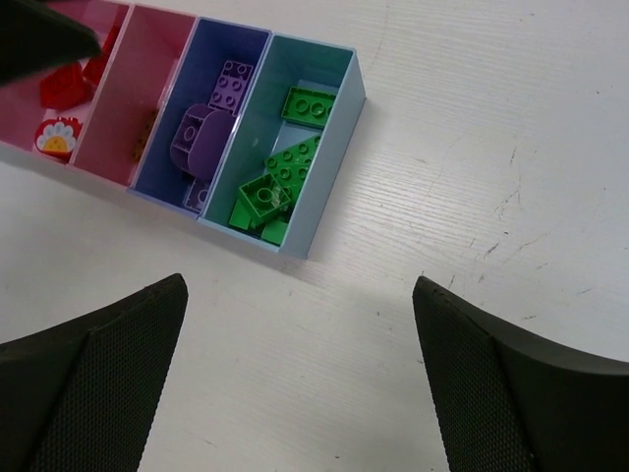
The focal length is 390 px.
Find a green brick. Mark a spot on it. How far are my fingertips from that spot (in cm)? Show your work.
Where the fingertips would meet: pixel (298, 284), depth ≈ 14.9 cm
Green brick: pixel (307, 107), depth ≈ 35.9 cm
Ahead = object depth − fingertip depth = 35.9 − 14.9 = 21.0 cm
Right of the fingertips ≈ -0.1 cm
Down from the fingertips ≈ -14.2 cm
Distance = √(ahead² + right² + down²) = √(21.0² + (-0.1)² + (-14.2)²) = 25.4 cm
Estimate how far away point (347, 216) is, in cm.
35.3
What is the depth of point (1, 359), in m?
0.071
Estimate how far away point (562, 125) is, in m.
0.317
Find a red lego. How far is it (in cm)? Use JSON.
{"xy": [64, 88], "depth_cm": 42.5}
